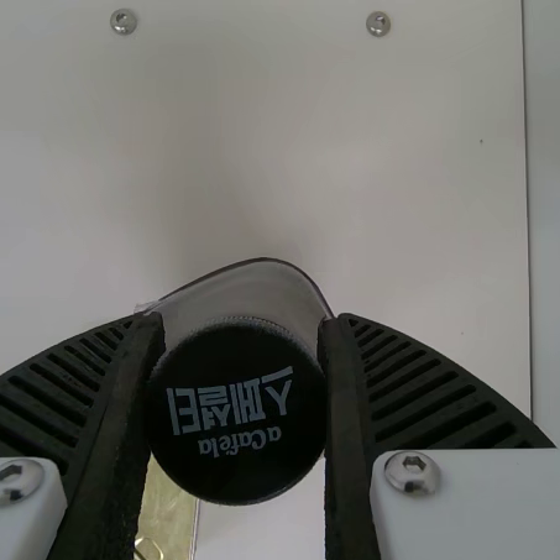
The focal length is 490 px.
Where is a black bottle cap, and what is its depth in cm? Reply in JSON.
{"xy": [236, 396], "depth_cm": 9.2}
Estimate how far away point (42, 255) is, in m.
0.256
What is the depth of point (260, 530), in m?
0.266
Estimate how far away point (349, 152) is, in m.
0.267
